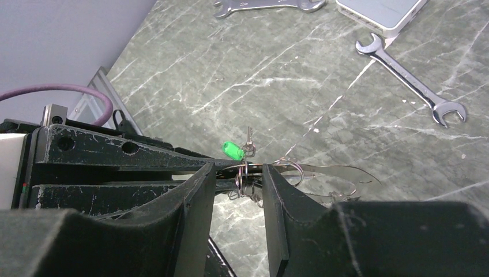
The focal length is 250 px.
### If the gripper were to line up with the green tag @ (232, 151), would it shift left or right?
left

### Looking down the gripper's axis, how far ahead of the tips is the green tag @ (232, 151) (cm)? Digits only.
17.9

